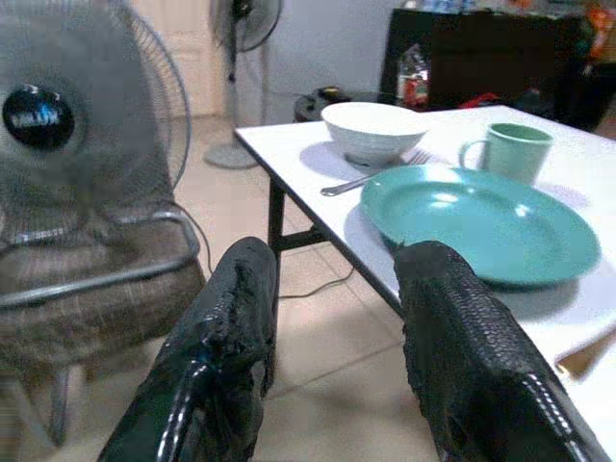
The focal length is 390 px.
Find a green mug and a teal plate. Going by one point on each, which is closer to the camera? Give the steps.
Green mug: at (510, 152), depth ≈ 48.7 cm
Teal plate: at (480, 226), depth ≈ 43.6 cm
Depths: 43.6 < 48.7
Closer: teal plate
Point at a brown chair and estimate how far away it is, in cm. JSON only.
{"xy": [87, 307], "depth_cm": 65.5}
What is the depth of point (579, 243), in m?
0.376
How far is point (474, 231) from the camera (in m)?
0.430
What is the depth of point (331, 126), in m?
0.545
